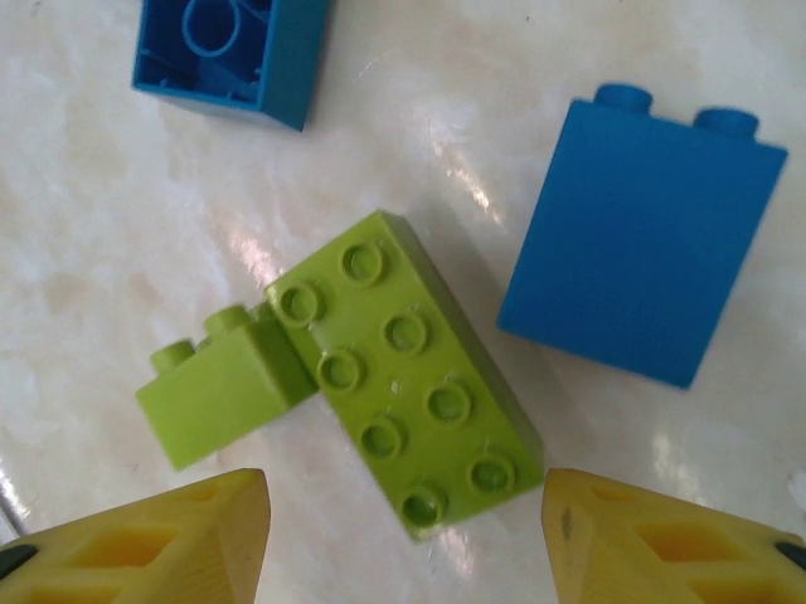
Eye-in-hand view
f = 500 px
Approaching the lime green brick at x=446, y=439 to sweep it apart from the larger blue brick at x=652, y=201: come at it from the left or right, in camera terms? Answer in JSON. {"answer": "right"}
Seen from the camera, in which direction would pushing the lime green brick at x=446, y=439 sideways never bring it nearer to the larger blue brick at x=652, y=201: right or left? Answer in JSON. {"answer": "left"}
